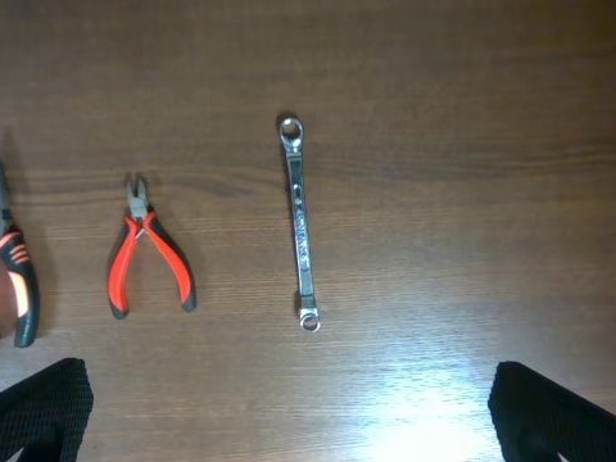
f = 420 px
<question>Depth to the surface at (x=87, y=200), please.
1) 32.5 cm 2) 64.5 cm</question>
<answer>1</answer>
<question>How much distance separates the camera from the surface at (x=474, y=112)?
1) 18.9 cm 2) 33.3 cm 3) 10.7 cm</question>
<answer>2</answer>
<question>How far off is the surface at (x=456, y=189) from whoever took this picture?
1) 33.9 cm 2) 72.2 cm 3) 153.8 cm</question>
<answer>1</answer>
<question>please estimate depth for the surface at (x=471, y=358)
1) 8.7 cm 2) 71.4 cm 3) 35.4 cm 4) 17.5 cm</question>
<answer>3</answer>
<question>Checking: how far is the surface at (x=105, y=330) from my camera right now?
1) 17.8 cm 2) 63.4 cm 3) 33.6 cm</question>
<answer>3</answer>
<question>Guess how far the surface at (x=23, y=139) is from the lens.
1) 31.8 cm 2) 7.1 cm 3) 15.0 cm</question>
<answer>1</answer>
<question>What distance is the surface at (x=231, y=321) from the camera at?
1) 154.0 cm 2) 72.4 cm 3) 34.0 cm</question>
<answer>3</answer>
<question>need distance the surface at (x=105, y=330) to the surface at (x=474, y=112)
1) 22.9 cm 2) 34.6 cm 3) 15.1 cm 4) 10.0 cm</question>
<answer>2</answer>
